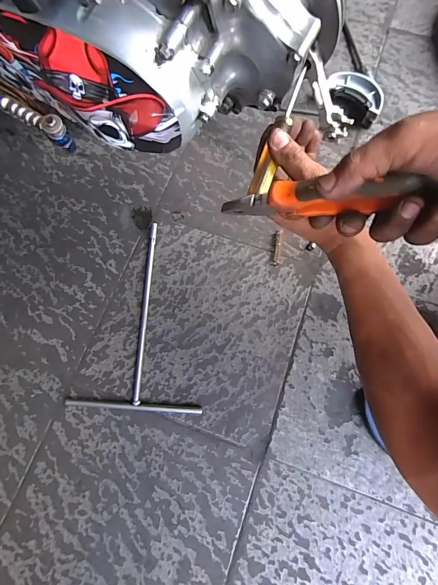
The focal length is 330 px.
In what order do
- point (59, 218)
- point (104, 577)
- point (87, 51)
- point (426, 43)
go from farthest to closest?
point (426, 43) → point (59, 218) → point (104, 577) → point (87, 51)

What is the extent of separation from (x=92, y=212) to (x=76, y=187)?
0.204 feet

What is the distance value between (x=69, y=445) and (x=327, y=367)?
386 millimetres

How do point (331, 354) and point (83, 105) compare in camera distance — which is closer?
point (83, 105)

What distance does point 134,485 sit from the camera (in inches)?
17.28

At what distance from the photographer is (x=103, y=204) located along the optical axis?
57.9cm

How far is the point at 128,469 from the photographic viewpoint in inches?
17.56

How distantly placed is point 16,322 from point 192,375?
0.29m

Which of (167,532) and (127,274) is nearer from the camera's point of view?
(167,532)

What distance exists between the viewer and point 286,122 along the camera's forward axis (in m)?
0.32

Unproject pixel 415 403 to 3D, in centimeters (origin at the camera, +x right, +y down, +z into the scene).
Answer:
(15.7, 8.9, 26.0)

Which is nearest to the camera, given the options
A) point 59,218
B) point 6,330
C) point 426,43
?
point 6,330

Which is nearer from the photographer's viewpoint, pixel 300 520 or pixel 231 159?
pixel 300 520

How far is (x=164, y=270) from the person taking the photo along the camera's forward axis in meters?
0.54

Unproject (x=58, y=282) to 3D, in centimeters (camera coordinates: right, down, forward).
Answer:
(-26.3, -1.7, 53.4)

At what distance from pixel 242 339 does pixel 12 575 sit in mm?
420

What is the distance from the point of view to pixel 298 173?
306 mm

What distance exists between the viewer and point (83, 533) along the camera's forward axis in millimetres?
423

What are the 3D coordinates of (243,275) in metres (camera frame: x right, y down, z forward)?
(0.040, -0.028, 0.534)

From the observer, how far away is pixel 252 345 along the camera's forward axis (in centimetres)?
49.9

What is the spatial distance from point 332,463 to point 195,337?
0.26 metres

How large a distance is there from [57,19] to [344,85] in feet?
1.74

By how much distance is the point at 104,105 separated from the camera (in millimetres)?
291
